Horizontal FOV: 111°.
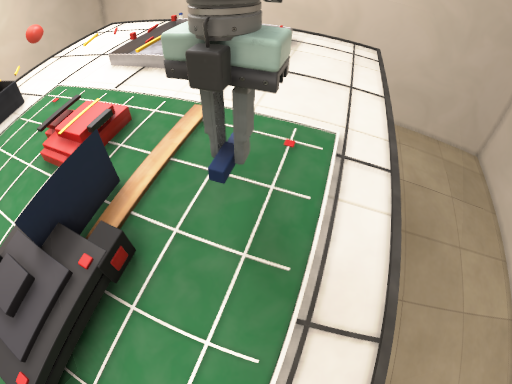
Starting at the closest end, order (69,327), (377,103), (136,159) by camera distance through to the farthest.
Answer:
(69,327) < (136,159) < (377,103)

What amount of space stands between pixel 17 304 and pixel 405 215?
1.600 m

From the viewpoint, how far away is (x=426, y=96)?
161.8cm

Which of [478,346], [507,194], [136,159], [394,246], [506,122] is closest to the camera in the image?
[394,246]

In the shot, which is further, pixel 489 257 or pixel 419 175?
pixel 419 175

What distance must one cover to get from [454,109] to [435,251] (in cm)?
118.6

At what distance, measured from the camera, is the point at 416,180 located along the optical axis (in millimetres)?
1514

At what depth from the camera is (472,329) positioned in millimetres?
888

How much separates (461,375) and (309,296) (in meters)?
1.239

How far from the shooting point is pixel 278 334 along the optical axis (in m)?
0.267

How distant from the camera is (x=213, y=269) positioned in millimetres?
316

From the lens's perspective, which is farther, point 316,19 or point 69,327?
point 316,19

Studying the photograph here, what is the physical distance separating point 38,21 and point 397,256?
2.606 meters

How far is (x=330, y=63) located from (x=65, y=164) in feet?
2.513

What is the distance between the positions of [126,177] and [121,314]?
22.8 centimetres

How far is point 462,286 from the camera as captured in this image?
3.426 ft

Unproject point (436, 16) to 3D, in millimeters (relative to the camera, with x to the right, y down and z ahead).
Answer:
(1180, -1148, 1168)

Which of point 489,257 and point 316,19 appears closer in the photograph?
point 489,257

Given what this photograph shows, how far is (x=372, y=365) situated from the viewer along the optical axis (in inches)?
9.57

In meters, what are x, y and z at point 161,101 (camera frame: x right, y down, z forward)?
(-0.217, -0.208, 0.555)

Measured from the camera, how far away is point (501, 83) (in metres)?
1.232

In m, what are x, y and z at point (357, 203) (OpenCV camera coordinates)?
(0.160, 0.018, 0.396)

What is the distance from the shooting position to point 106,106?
1.465 feet
